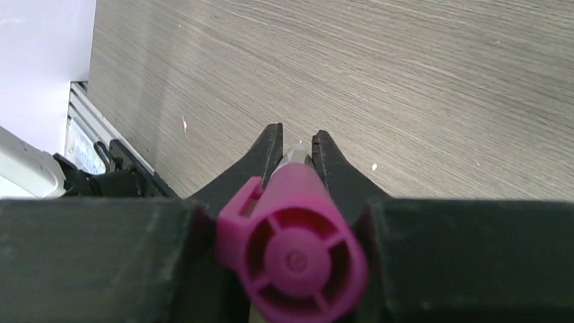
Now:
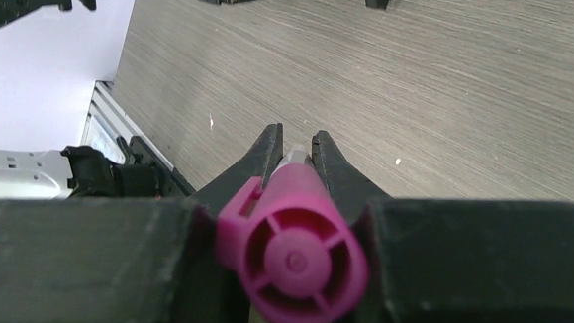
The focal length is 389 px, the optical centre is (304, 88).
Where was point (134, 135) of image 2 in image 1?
[113, 138]
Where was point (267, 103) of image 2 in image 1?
[237, 104]
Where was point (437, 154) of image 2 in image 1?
[415, 159]
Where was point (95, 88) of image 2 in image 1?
[71, 90]
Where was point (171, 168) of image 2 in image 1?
[152, 173]
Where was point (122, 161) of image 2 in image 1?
[105, 165]
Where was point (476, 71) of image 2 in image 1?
[452, 67]
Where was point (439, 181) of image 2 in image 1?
[419, 189]
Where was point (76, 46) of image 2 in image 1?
[43, 48]
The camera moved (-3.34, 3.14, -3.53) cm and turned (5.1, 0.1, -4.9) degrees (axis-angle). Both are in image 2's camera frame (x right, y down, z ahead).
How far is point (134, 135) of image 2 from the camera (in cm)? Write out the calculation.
Match in image 1: (113, 138)
Lens distortion: small
Without the rotation = (113, 138) rotated by (-5.1, -0.1, 4.9) degrees = (104, 157)
Disparity in x = 104 − 134 = -30 px
Pixels from centre = 104 − 304 = -200 px
Depth = (focal length × move right − pixels from centre × move ahead) ÷ disparity = (389 × (-3.34) − (-200) × (-3.53)) ÷ (-30) = (-1299.26 − 706) ÷ (-30) = -2005.26 ÷ (-30) = 66.8 cm
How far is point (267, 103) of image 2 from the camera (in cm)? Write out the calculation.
Match in image 1: (237, 104)
Lens distortion: small
Without the rotation = (237, 104) rotated by (-5.1, -0.1, 4.9) degrees = (233, 133)
Disparity in x = 233 − 267 = -34 px
Pixels from centre = 233 − 304 = -71 px
Depth = (focal length × move right − pixels from centre × move ahead) ÷ disparity = (389 × (-3.34) − (-71) × (-3.53)) ÷ (-34) = (-1299.26 − 250.63) ÷ (-34) = -1549.89 ÷ (-34) = 45.6 cm
